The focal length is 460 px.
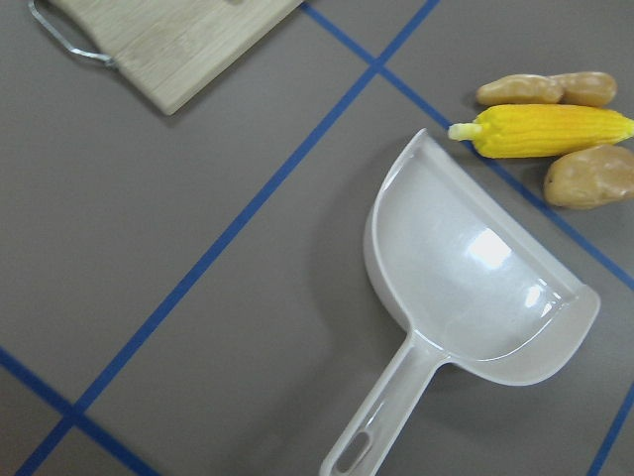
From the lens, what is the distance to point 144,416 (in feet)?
1.186

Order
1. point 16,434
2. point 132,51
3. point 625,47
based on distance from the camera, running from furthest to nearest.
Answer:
1. point 625,47
2. point 132,51
3. point 16,434

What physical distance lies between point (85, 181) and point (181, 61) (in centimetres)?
13.4

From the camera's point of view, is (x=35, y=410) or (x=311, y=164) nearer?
(x=35, y=410)

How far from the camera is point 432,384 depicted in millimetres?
408

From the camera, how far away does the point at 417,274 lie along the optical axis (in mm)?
424

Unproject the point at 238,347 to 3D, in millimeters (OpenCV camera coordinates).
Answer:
(-66, 89, 384)

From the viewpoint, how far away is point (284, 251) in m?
0.406

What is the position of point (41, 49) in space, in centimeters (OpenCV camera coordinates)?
(-24.1, -16.7, 40.0)

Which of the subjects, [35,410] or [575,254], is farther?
[575,254]

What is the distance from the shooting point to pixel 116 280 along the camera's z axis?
37.6 centimetres

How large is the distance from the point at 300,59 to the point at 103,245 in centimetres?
24.8

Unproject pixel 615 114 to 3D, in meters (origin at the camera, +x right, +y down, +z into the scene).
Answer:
(0.293, -0.124, 0.451)

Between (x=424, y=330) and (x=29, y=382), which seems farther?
(x=424, y=330)

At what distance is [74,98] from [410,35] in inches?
12.79

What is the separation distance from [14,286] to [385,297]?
0.987 ft

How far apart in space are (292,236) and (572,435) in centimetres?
31.6

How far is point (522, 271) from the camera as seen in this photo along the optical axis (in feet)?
1.455

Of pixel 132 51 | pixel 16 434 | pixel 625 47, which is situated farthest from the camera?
pixel 625 47

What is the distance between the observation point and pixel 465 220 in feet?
1.449

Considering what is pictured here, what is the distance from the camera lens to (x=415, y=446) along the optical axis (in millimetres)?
395

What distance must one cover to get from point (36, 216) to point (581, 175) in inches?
18.68

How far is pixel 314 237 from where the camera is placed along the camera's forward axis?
413 mm
